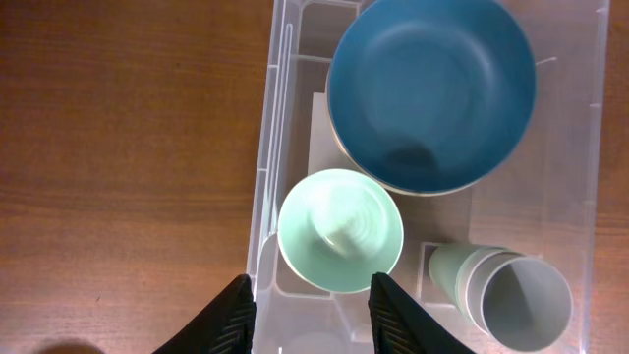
What's the lateral misalignment of the pale green bowl at (x=339, y=224) relative to the jaws in inches? Return JSON. Use signs: + is right. Answer: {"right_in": 1.1}
closer to the fingers: the container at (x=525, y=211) or the blue bowl at (x=430, y=83)
Return JSON. Answer: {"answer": "blue bowl"}
Compute the lateral displacement of the cup at (x=507, y=289) from the center of the fingertips. Measure in inches. Return JSON. Count right as positive. Answer: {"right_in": 7.3}
How far in front of the tool tip does the cup at (x=507, y=289) sit along the gripper's pointing direction, ignoring sideways offset in inches? Return JSON. Answer: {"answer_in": 6.2}
